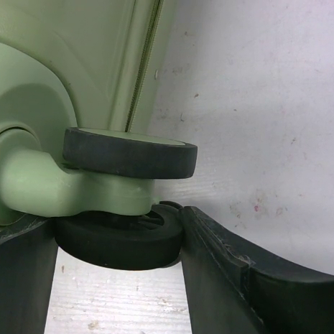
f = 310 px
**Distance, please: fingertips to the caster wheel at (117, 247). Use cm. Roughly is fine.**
I estimate 4 centimetres.

